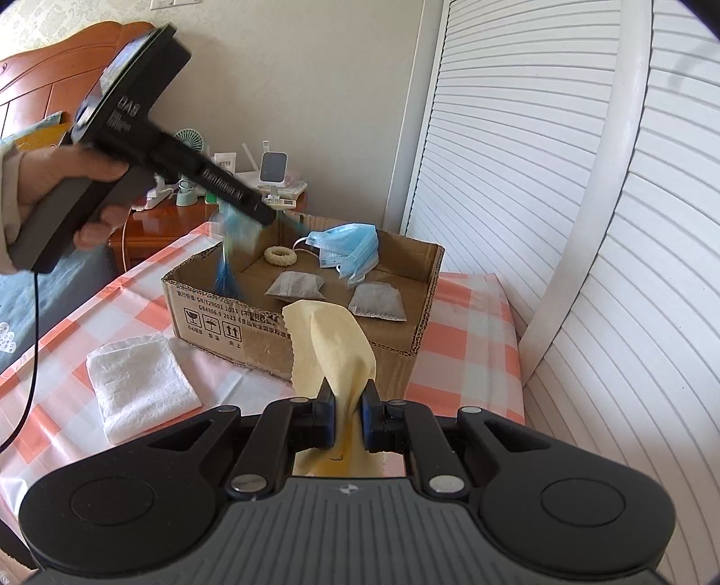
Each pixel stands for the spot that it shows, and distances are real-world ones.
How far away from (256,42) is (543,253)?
3.142ft

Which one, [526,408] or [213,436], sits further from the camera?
[526,408]

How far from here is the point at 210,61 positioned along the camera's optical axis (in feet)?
2.44

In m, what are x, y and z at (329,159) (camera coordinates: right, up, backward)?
(-0.066, 0.475, -0.995)

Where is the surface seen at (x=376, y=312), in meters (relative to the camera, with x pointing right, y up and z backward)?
(0.030, -0.004, -0.376)

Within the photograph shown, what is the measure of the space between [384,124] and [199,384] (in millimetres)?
951

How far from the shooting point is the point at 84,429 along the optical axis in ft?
0.74

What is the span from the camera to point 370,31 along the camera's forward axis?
29.53 inches

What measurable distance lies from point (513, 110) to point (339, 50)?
0.61 m

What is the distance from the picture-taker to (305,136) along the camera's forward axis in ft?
3.09

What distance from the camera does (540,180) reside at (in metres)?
0.42

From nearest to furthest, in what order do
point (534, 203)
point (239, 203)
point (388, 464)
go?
point (239, 203) → point (388, 464) → point (534, 203)

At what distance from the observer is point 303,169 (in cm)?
100.6

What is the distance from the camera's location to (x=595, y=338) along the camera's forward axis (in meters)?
0.29

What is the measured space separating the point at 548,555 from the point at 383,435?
0.200 ft

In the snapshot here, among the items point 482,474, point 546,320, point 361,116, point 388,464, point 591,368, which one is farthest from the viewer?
point 361,116

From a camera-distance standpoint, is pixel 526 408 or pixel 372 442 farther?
pixel 526 408

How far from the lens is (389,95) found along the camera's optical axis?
2.889 ft

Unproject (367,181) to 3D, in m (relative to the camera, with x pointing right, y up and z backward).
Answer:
(0.060, 0.421, -1.051)

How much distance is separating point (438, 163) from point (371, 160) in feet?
0.85

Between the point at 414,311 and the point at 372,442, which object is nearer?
the point at 372,442

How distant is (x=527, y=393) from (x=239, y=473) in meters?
0.44

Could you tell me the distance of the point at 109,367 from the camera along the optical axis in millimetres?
267
